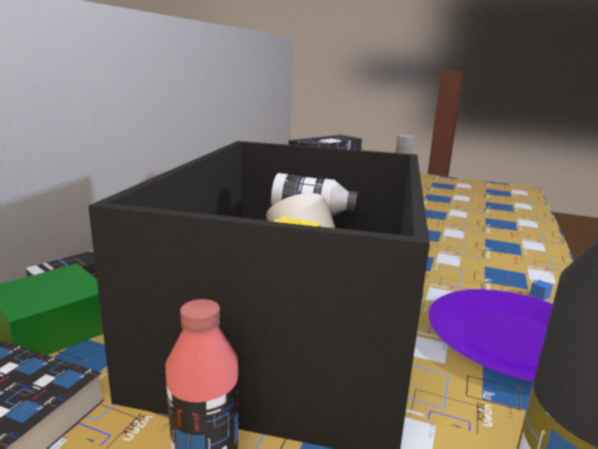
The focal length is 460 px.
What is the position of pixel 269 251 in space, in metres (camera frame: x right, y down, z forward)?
(-0.025, 0.023, 0.390)

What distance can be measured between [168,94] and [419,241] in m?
0.849

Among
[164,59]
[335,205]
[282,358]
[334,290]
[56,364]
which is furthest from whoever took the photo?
[164,59]

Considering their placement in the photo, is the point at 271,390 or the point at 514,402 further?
the point at 514,402

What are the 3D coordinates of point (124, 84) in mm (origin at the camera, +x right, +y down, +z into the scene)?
(-347, -278, 916)

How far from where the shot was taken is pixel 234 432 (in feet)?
1.290

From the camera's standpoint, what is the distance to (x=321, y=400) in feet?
1.404

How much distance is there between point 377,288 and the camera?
38.0cm

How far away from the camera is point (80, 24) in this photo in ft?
2.614

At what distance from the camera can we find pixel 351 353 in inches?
15.93

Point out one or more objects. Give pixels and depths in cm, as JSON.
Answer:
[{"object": "box", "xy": [50, 310], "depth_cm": 55.0}, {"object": "bottle", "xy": [202, 383], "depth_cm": 35.3}, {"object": "block", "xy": [541, 290], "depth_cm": 74.5}, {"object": "plate", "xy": [493, 328], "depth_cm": 65.3}]

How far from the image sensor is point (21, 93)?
28.09 inches

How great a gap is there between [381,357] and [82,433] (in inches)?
11.82

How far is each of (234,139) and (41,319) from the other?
90.2 cm

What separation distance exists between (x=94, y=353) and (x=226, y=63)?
915 millimetres

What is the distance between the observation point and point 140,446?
0.436 meters

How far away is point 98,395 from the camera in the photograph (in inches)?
19.09

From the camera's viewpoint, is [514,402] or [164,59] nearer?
[514,402]
